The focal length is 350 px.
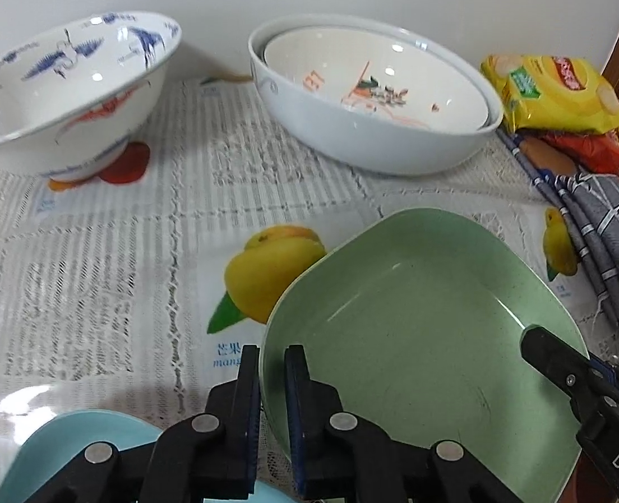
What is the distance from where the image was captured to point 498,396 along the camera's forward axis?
0.462ft

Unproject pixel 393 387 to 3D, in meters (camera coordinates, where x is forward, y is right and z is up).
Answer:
(0.136, 0.037, -0.057)

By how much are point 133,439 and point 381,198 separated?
199 mm

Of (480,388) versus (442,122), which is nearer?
(480,388)

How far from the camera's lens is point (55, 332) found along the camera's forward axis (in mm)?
143

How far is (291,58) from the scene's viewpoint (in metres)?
0.258

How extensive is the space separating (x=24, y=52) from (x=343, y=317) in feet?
1.050

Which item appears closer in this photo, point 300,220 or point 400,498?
point 400,498

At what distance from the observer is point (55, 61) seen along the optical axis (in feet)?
0.668

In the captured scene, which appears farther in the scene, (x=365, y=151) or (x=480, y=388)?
(x=365, y=151)

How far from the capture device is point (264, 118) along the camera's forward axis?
0.268m

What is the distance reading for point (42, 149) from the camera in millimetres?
137

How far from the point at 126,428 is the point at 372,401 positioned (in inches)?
3.87

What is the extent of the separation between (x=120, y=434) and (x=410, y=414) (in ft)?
0.391

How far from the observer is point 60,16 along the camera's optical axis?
7.65 inches

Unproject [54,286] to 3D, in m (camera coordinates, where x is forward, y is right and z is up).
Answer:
(0.157, -0.145, -0.019)

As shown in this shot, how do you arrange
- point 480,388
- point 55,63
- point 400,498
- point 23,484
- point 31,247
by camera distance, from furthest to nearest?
point 55,63 > point 31,247 > point 480,388 > point 23,484 > point 400,498

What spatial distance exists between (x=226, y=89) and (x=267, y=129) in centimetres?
7.2

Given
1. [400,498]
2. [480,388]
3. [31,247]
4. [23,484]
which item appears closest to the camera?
[400,498]

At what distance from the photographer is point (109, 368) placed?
0.139 meters

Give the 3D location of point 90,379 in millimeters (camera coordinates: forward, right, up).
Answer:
(134, -104, -61)

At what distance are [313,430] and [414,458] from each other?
2.6 centimetres

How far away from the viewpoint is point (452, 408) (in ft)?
0.444
